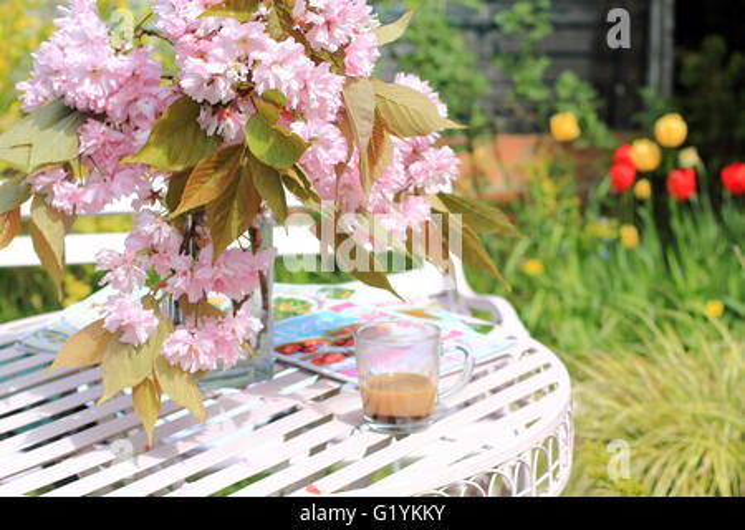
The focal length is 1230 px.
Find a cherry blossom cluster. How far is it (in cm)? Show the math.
Location: (186, 285)
Edges: (101, 250), (259, 330)
Size in pixels = sqrt((259 - 101)**2 + (330 - 250)**2) = 177 px
Real size ~ 12.2 cm
Depth = focal length * real size / size in pixels = 1230 * 12.2 / 177 = 84.8 cm
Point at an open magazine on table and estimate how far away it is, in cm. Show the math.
Location: (310, 327)
Edges: (22, 337), (512, 343)
Size in pixels = sqrt((512 - 22)**2 + (343 - 337)**2) = 490 px
Real size ~ 46.9 cm
Depth = focal length * real size / size in pixels = 1230 * 46.9 / 490 = 117.7 cm
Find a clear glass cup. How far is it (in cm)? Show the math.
Location: (404, 375)
Edges: (403, 320), (406, 433)
Size in pixels = sqrt((406 - 403)**2 + (433 - 320)**2) = 113 px
Real size ~ 8.6 cm
Depth = focal length * real size / size in pixels = 1230 * 8.6 / 113 = 93.6 cm
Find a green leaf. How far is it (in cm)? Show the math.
Location: (131, 356)
Edges: (98, 403), (163, 318)
Size in pixels = sqrt((163 - 98)**2 + (403 - 318)**2) = 107 px
Real size ~ 7.4 cm
Depth = focal length * real size / size in pixels = 1230 * 7.4 / 107 = 85.1 cm
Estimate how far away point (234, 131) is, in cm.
81.7
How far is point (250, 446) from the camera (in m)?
0.931
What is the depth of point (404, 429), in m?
0.941
